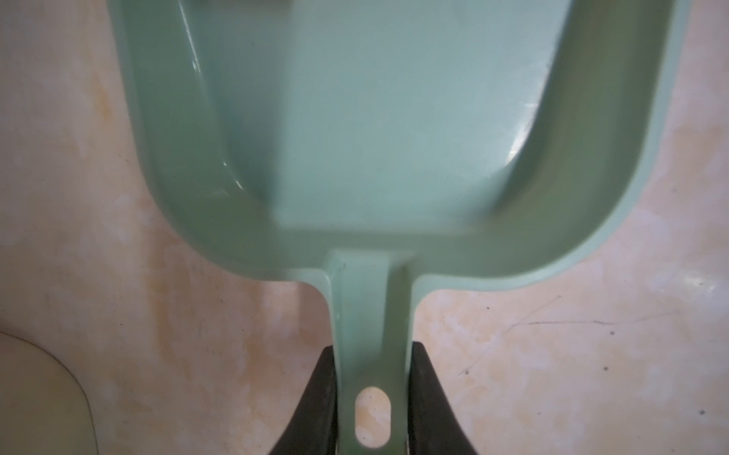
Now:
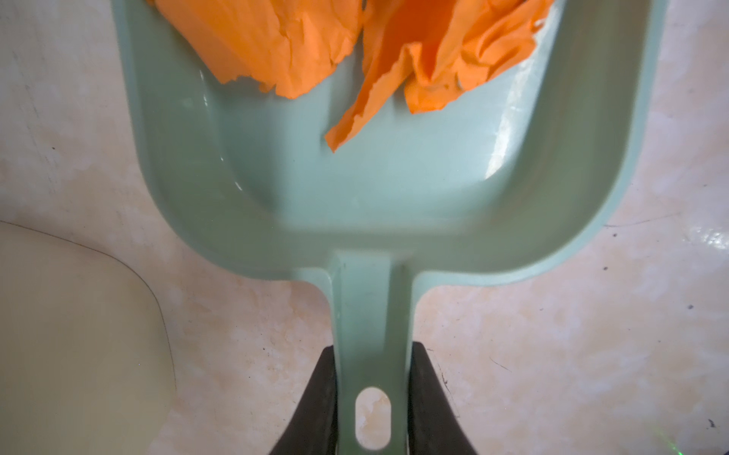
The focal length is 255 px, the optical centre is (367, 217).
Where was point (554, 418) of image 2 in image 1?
out of view
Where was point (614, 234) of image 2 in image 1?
[611, 332]
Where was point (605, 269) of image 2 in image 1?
[605, 369]
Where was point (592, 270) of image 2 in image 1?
[591, 370]
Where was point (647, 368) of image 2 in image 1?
out of view
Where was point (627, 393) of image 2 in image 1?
out of view
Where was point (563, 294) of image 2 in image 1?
[562, 396]
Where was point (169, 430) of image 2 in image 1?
out of view
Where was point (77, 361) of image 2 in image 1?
out of view
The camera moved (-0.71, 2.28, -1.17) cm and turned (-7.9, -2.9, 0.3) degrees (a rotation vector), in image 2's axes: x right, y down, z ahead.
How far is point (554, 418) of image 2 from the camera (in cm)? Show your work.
Same point in image 1: out of view, so can't triangulate
Depth by eye ~ 17.6 cm
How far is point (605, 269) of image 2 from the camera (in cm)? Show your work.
Same point in image 1: (605, 369)
Lens distortion: small, but non-square pixels can throw off triangulation
Depth by eye ~ 12.8 cm
